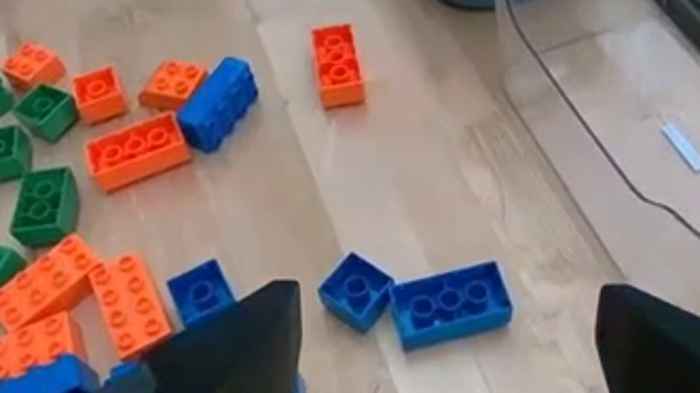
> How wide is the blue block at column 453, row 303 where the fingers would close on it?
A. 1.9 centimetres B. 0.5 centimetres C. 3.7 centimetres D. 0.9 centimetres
C
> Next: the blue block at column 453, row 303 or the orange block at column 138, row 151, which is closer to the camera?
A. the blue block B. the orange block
A
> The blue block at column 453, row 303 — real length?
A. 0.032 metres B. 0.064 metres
B
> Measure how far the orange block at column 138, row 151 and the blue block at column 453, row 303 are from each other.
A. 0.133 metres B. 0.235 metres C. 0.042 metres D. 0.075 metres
B
